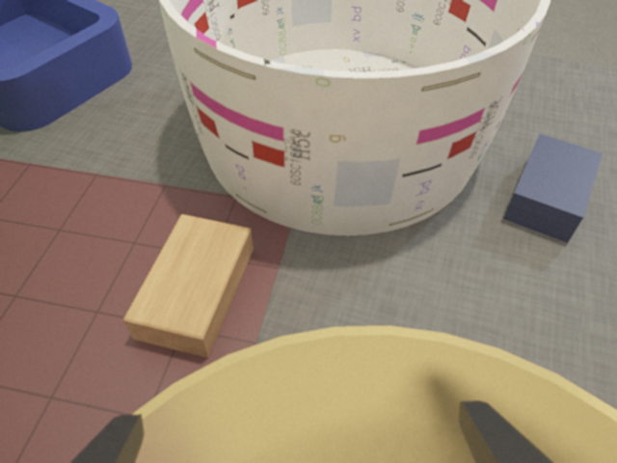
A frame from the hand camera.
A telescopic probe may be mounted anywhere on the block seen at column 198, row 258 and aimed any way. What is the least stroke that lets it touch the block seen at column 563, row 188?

0.10 m

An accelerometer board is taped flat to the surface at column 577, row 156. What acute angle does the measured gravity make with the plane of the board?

90 deg

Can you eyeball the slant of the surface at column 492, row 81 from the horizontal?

89 deg

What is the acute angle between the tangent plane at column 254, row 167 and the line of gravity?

5 deg

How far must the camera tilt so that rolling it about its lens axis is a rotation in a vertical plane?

50 deg

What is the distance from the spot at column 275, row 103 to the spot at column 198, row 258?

0.06 m

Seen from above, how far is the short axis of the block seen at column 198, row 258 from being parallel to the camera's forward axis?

75 deg

